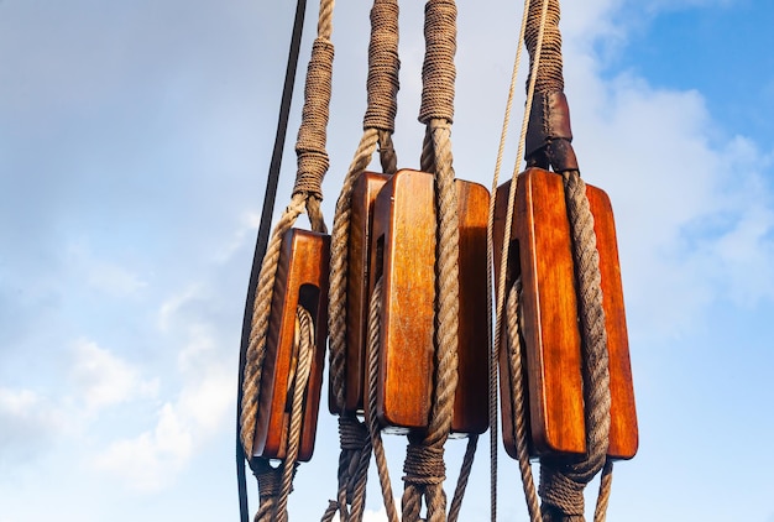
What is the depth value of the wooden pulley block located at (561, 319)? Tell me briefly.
1.20 m.

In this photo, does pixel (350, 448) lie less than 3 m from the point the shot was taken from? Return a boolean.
true

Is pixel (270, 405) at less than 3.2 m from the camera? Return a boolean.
true

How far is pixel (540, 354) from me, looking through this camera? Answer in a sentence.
It's 1.18 m away.

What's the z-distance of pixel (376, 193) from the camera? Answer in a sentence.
Pixel (376, 193) sits about 1.34 m away.

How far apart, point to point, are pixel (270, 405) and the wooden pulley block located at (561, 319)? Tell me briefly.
Best guess: 0.32 m.

